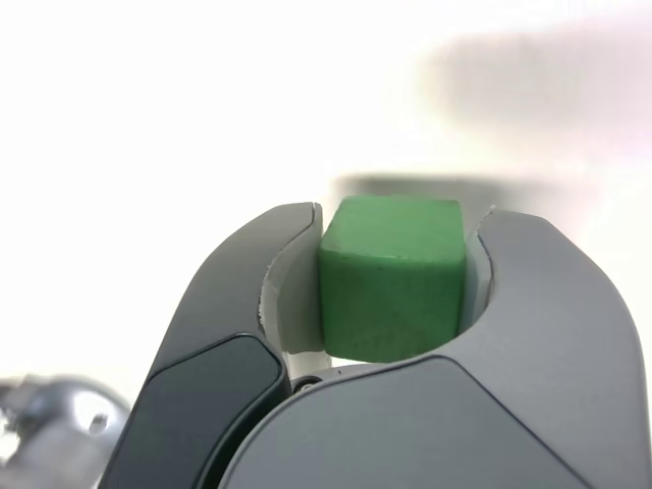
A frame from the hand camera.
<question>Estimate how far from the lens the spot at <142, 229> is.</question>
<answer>0.228 metres.</answer>
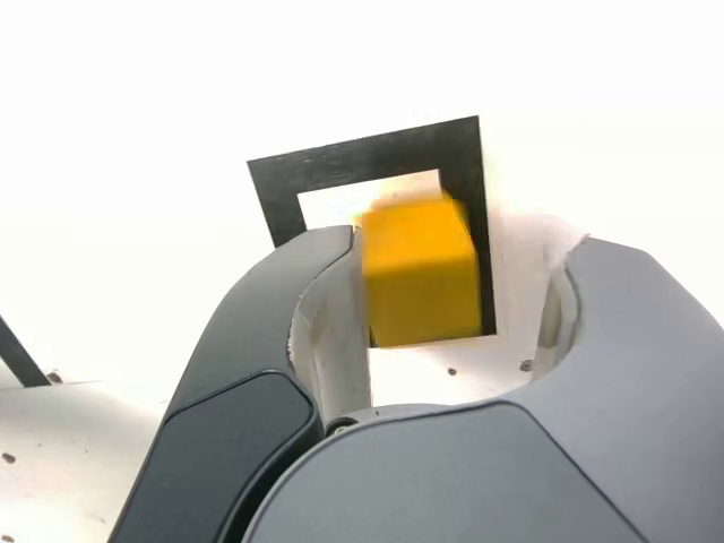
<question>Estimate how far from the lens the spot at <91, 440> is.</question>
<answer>0.295 metres.</answer>
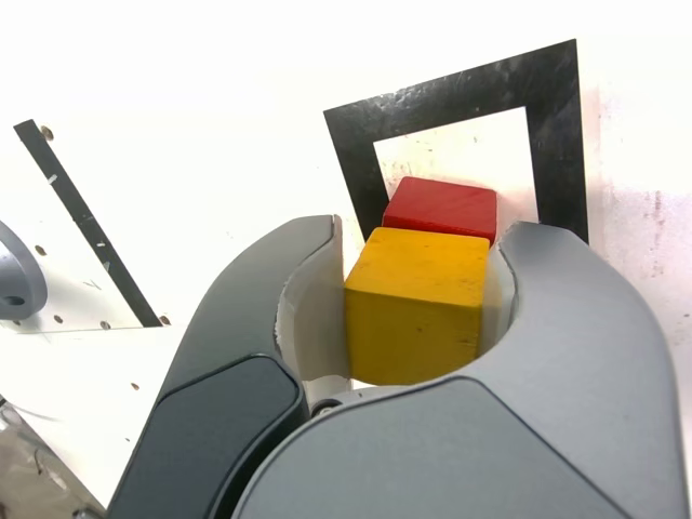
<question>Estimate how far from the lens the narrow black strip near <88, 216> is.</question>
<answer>0.266 metres.</answer>
